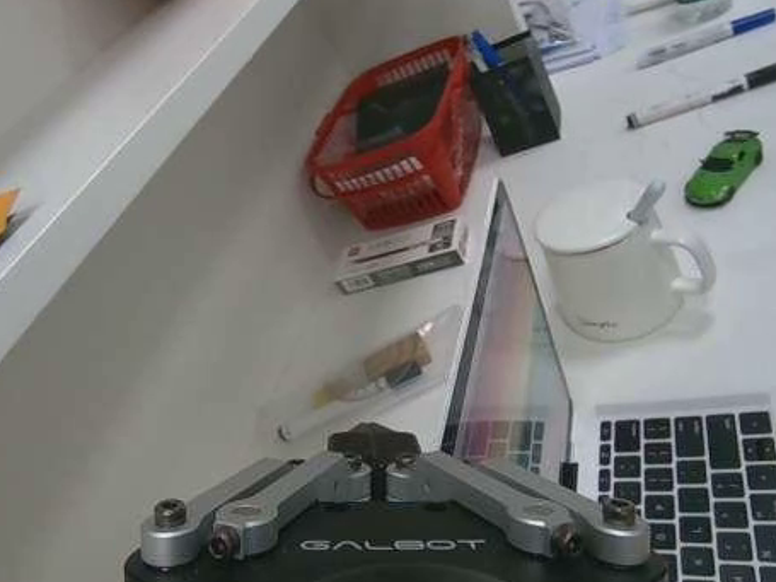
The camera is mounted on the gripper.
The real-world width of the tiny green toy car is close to 1.5in.
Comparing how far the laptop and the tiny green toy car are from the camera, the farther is the tiny green toy car.
